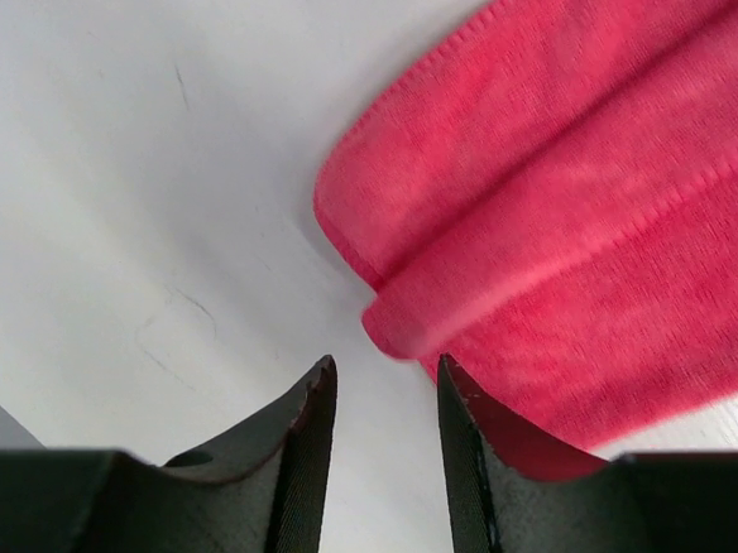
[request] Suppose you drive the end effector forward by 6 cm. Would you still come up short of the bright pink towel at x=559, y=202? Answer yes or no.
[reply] No.
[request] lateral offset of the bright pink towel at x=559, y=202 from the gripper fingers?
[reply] Close to 0.055 m right.
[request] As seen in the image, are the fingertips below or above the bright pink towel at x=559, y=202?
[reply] In the image, the fingertips are below the bright pink towel at x=559, y=202.
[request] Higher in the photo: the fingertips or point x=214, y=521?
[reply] The fingertips are higher in the photo.
